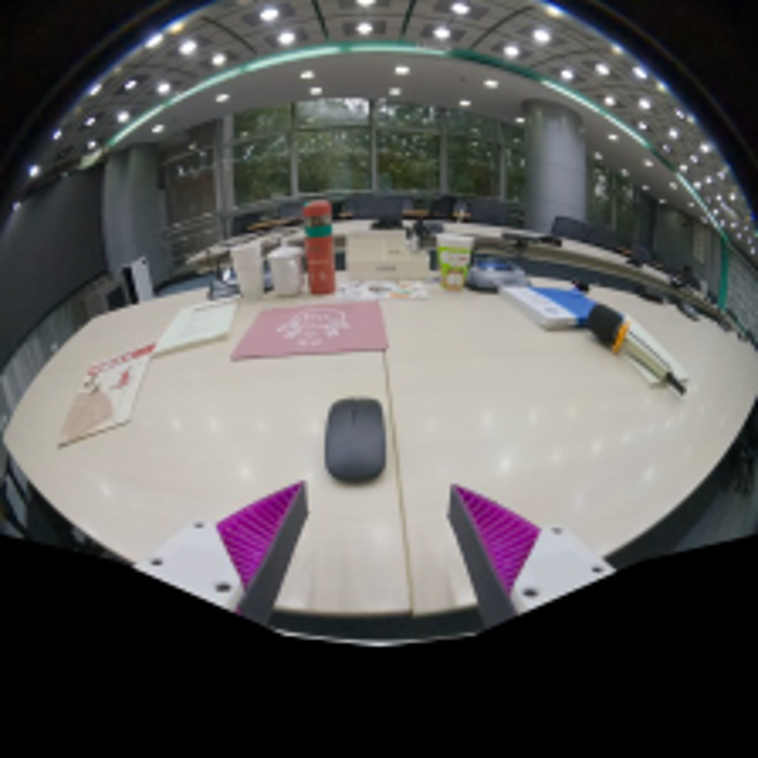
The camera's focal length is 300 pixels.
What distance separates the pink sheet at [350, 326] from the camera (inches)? 20.6 in
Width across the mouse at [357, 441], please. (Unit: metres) 0.054 m
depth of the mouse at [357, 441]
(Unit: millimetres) 268 mm
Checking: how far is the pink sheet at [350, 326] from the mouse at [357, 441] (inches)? 11.8 in
